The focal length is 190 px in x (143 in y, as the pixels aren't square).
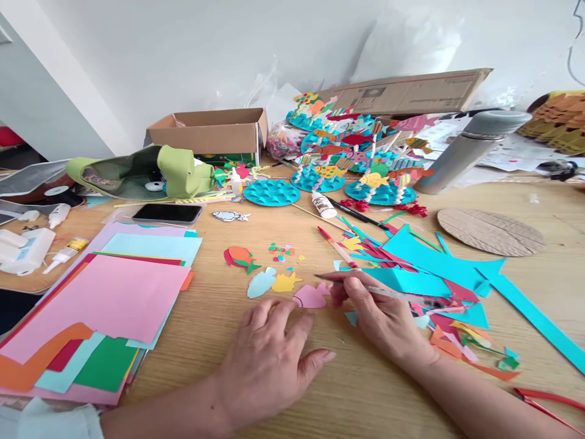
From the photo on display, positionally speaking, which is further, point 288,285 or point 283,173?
point 283,173

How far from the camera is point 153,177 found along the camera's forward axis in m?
0.486

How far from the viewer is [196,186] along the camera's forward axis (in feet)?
1.240

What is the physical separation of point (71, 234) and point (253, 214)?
18.77 inches

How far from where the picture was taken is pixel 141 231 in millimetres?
361

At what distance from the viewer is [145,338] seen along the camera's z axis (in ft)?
0.727

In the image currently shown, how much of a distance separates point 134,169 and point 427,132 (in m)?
0.968

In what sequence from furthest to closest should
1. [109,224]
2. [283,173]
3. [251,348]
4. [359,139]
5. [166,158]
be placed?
[283,173] → [359,139] → [109,224] → [166,158] → [251,348]

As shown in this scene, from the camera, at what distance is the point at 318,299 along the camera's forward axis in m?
0.316

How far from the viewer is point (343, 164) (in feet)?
1.683

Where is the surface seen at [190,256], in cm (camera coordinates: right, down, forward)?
(-19.3, 9.5, 32.8)

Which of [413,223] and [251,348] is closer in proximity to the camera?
[251,348]

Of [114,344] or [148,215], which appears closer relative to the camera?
[114,344]

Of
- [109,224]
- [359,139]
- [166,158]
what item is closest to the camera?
[166,158]

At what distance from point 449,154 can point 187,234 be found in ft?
1.923

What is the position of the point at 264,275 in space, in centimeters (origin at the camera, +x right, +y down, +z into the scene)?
(-5.0, 12.9, 33.1)

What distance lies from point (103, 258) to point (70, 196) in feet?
1.180

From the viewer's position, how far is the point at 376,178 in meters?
0.484

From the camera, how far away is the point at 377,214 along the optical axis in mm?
486

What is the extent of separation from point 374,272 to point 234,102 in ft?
3.039

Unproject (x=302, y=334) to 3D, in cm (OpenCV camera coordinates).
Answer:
(0.9, 17.4, 22.9)

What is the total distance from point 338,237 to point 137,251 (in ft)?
1.336

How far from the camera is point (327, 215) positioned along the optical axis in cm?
45.4
